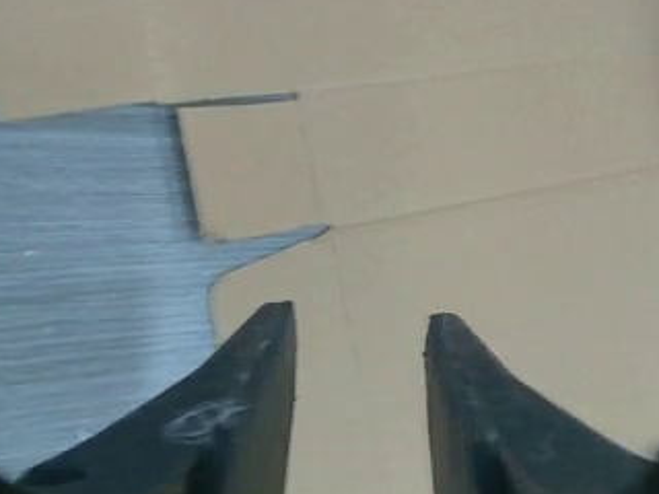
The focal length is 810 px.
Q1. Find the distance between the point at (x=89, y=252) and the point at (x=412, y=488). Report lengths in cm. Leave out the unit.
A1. 17.1

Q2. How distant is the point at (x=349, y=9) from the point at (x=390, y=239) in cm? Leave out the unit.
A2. 10.4

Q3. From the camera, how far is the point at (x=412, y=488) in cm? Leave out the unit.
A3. 35.6

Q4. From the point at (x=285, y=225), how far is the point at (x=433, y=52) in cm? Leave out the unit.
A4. 10.9

